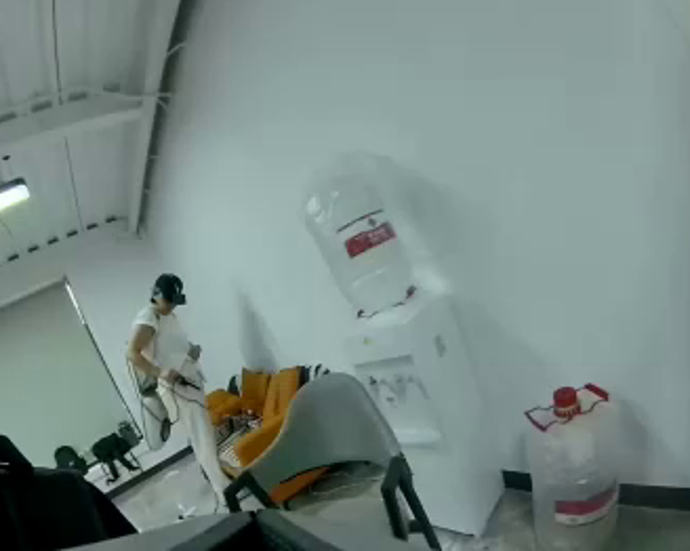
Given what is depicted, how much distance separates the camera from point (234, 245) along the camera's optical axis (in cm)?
194.7

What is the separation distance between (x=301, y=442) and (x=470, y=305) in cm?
70.9

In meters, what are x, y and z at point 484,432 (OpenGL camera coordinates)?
(0.545, -0.545, -1.094)

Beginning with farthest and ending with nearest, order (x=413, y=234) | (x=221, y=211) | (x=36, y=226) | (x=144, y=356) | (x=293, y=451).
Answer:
1. (x=36, y=226)
2. (x=221, y=211)
3. (x=144, y=356)
4. (x=413, y=234)
5. (x=293, y=451)

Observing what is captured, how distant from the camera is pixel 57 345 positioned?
7.718ft

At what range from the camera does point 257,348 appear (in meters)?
2.12

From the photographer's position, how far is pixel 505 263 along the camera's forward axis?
3.206 ft

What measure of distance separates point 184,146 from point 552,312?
87.14 inches

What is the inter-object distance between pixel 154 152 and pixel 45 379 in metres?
2.47

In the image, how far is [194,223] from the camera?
2.21m

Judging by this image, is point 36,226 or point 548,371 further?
point 36,226

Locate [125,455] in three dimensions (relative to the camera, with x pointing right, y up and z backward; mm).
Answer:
(-2097, -1697, -2267)

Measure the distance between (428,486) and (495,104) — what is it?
1.23 meters

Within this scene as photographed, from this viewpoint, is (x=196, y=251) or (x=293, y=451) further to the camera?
(x=196, y=251)

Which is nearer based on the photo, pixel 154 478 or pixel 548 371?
pixel 548 371

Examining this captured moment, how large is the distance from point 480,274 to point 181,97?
2.00 metres

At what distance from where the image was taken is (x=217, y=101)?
164.1cm

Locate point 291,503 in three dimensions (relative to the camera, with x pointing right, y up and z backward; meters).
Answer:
(-0.229, -1.180, -1.378)

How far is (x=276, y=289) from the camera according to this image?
179.2cm

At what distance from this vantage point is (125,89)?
1.83 metres

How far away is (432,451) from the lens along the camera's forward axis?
0.97m

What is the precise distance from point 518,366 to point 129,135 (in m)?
2.96

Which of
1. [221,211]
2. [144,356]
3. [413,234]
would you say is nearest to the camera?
[413,234]
